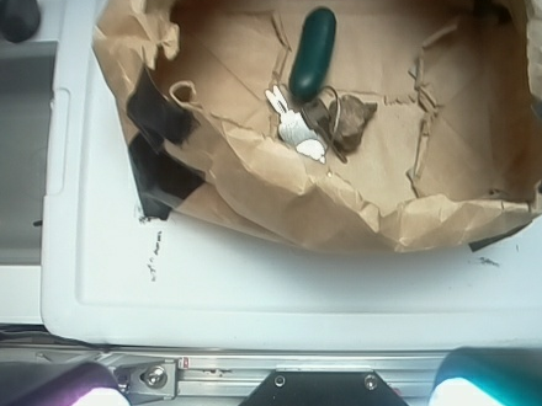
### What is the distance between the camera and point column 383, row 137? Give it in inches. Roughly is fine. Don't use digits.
twelve inches

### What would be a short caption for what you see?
Small items in a brown paper bag

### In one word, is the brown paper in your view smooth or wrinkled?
Wrinkled

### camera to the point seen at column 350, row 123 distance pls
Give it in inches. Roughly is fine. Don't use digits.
eleven inches

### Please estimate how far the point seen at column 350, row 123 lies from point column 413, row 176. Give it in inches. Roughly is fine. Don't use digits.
two inches

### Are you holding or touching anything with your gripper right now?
No, your gripper doesn't appear to be holding or touching anything.

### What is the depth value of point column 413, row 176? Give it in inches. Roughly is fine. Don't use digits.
eleven inches

